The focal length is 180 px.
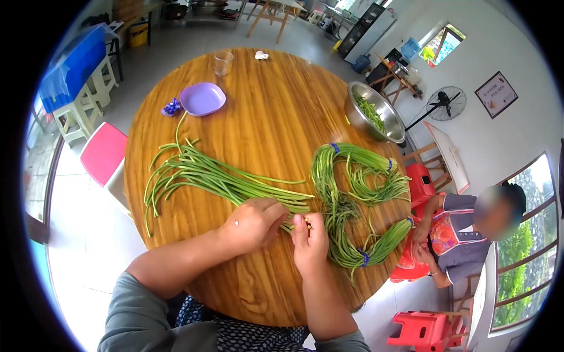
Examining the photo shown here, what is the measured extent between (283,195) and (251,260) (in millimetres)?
169

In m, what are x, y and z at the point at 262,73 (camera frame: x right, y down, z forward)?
(-0.145, -0.422, 0.618)

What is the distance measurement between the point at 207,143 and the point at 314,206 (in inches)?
12.54

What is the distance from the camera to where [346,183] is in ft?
1.79

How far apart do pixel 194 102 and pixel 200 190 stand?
267 millimetres

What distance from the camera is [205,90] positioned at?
0.44 meters

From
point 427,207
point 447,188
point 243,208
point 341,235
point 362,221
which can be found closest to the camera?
point 243,208

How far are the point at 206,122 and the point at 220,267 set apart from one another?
0.36 metres

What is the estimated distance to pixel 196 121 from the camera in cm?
41.2

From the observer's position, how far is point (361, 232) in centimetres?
49.2

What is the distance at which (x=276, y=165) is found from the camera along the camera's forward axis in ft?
1.53

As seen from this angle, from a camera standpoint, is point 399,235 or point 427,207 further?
point 427,207

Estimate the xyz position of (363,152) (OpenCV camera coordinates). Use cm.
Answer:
(22.3, -9.2, 59.1)

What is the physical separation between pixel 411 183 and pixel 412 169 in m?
0.12

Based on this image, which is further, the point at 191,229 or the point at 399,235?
the point at 399,235

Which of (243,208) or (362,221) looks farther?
(362,221)

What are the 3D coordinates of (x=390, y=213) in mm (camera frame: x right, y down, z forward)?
(336, 125, 594)

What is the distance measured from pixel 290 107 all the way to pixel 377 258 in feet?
1.85

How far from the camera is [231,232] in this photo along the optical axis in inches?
10.81

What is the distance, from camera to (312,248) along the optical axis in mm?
299

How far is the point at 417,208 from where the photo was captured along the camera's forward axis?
1.70 metres

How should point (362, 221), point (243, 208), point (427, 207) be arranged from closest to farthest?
point (243, 208)
point (362, 221)
point (427, 207)

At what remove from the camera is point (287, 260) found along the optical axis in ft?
1.24
